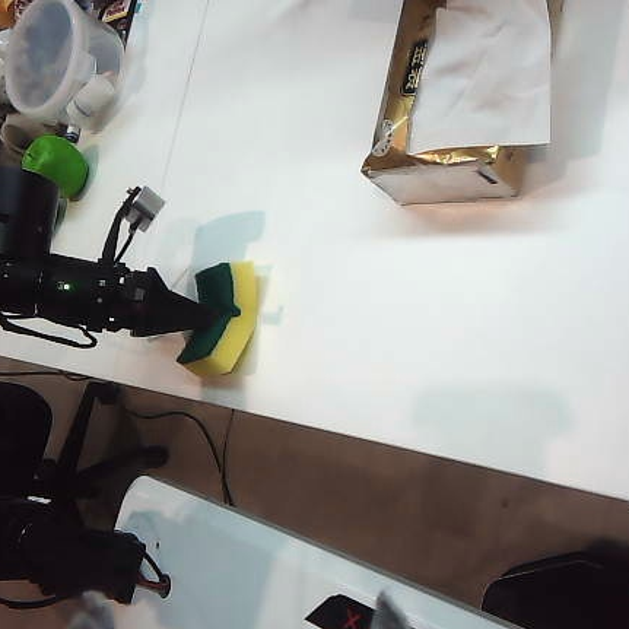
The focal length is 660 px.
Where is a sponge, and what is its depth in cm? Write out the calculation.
Location: (226, 327)
Edge pixels: (209, 376), (235, 262)
Span in pixels = sqrt((235 - 209)**2 + (376 - 262)**2) = 117 px
Actual span ~ 10.8 cm
Distance = focal length * actual span / span in pixels = 660 * 10.8 / 117 = 60.9 cm
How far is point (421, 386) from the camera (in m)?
0.456
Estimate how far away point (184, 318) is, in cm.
59.9
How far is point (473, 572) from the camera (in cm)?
121.4
